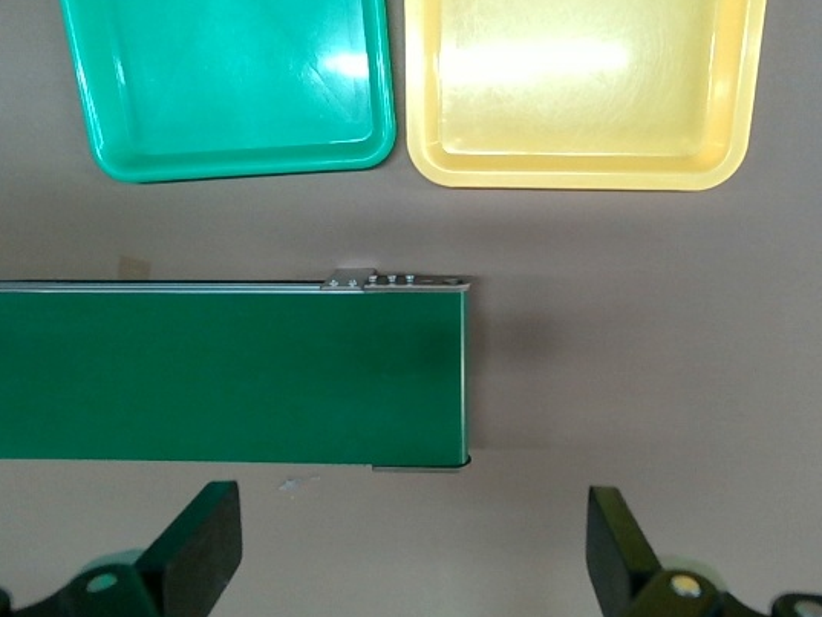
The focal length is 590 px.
State the lateral offset of the yellow tray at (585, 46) with respect to the gripper tips. 4.5 in right.
Forward gap along the tool axis between gripper tips and the yellow tray? 13.0 in.
